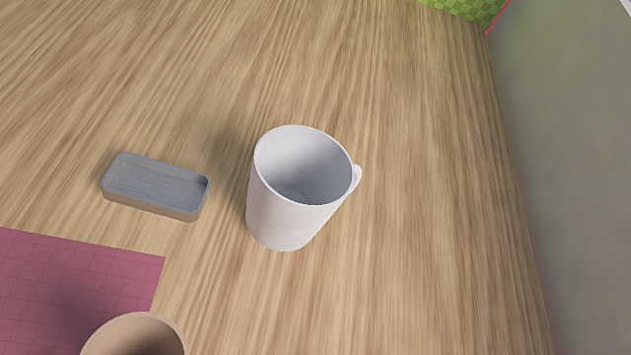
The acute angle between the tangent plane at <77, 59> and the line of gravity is 90°.
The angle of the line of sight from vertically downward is 41°.
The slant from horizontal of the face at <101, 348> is 86°.
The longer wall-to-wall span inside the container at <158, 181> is 3.7 inches.
